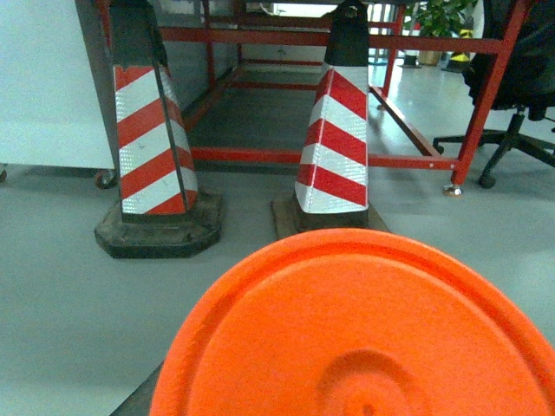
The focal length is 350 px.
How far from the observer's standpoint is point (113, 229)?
3.359 ft

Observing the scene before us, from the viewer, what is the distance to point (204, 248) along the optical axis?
1050mm

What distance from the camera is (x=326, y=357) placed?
0.082 metres

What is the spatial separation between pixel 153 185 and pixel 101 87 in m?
0.455

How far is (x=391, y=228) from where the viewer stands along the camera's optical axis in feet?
3.925

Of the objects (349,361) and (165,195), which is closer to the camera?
(349,361)

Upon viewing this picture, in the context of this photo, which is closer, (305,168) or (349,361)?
(349,361)

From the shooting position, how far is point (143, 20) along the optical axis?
2.733 ft

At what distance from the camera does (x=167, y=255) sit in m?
1.009

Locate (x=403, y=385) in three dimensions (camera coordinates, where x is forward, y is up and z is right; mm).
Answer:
(77, -38, 27)

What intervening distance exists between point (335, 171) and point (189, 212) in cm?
45.0

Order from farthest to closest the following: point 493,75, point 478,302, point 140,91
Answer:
point 493,75 > point 140,91 > point 478,302

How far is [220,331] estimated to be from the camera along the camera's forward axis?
85mm

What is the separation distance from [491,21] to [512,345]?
179.2 cm

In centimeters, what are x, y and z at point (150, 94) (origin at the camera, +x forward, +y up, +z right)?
(88.6, 30.8, -33.8)

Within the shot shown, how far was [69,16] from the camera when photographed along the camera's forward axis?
1.041 m

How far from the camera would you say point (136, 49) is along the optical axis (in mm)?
845

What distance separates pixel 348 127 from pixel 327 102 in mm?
91

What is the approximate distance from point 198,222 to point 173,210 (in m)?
0.083

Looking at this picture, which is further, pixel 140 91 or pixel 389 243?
pixel 140 91

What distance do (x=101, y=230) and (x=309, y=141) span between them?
0.666m

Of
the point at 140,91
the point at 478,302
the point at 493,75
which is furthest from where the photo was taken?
the point at 493,75

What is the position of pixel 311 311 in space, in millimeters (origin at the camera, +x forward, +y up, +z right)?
(84, -23, 7)
